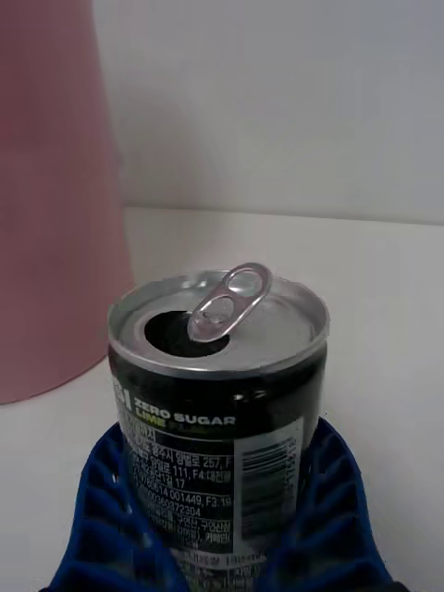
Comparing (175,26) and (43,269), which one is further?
(175,26)

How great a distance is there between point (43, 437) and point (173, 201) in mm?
249

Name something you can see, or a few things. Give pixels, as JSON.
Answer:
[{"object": "aluminum can", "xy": [222, 415]}]

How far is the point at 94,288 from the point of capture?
0.189 meters

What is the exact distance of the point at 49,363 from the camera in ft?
0.613

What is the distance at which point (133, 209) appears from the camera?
1.206ft

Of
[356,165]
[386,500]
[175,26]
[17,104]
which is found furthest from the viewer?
[356,165]

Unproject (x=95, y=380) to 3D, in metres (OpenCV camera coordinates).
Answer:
(-0.068, 0.046, 0.203)

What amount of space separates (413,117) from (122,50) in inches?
9.28

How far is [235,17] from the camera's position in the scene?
0.259m

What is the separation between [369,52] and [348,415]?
25.6 centimetres

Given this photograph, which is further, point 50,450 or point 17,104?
point 50,450

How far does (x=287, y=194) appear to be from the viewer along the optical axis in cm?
34.0

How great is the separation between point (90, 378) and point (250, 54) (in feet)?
0.850

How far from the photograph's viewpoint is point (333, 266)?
0.943 feet

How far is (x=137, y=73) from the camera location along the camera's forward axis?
29.0 cm

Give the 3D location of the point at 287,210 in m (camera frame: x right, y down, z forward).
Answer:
(0.066, -0.085, 0.351)

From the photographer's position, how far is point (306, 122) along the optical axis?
0.298 m
